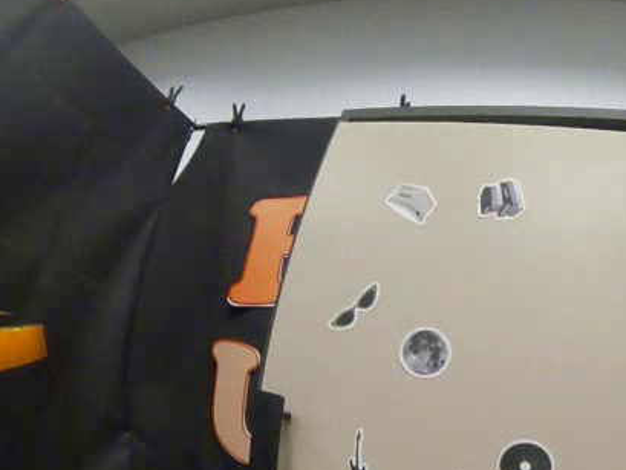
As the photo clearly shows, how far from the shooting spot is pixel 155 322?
1.051m

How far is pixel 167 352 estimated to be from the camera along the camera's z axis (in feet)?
3.352

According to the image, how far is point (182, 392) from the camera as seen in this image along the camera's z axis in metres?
0.983

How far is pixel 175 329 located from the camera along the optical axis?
1.048 metres

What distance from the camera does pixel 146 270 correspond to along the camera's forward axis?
1.110m
